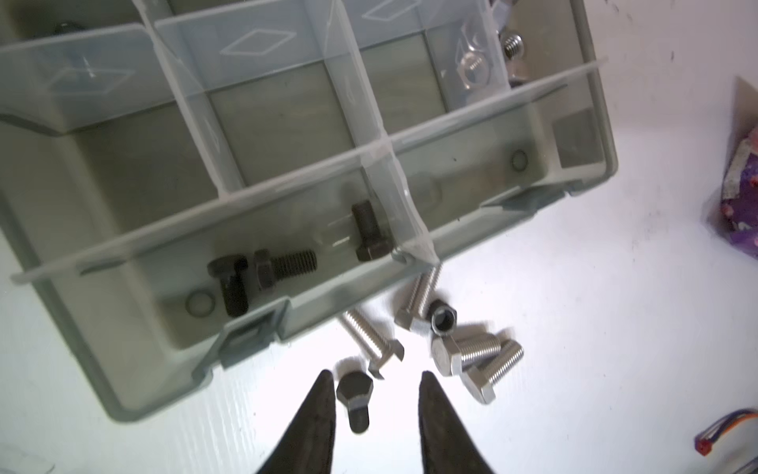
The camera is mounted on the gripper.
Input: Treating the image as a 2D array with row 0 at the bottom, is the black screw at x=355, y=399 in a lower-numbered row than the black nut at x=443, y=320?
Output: yes
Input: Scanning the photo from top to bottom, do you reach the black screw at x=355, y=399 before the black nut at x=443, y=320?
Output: no
